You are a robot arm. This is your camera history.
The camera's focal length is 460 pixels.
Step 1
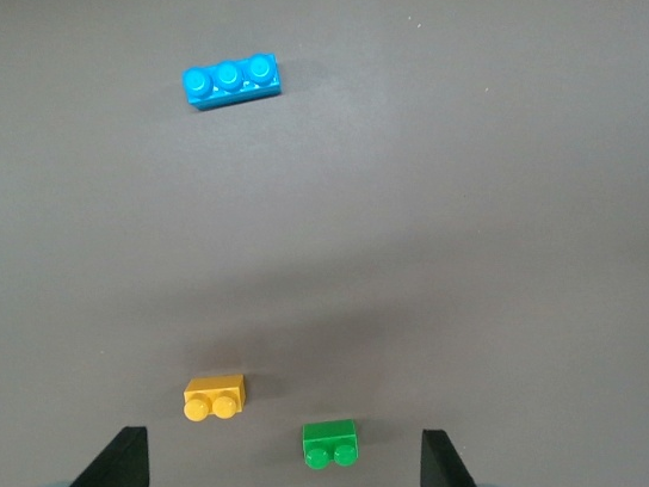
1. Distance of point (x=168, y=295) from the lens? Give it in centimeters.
53
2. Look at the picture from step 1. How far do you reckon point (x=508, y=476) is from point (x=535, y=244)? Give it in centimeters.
31
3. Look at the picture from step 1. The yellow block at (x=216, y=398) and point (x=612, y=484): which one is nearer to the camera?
yellow block at (x=216, y=398)
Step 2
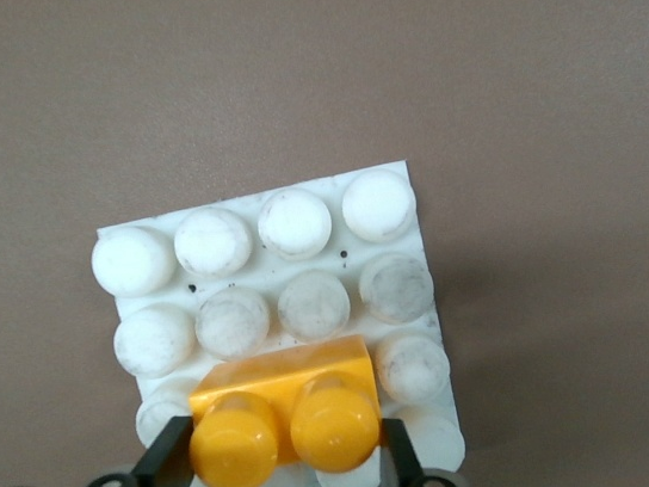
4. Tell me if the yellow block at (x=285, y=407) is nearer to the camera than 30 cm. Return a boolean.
true
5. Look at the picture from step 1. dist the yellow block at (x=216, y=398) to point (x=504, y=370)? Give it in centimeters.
35
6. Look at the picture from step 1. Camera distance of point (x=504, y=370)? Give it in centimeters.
57
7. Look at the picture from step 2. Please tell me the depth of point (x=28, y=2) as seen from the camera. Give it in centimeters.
19
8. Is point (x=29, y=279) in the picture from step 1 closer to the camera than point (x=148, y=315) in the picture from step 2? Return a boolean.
false
